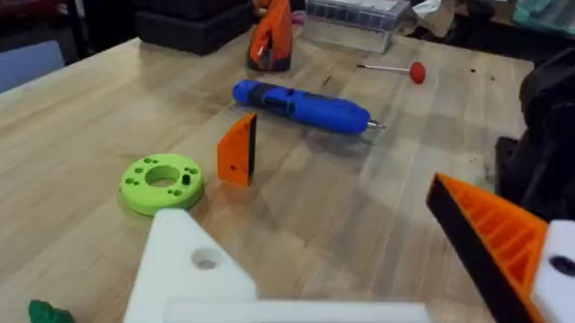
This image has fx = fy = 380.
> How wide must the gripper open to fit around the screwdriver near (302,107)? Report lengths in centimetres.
5 centimetres
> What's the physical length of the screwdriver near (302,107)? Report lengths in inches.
9 inches
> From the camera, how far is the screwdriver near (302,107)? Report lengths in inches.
21 inches
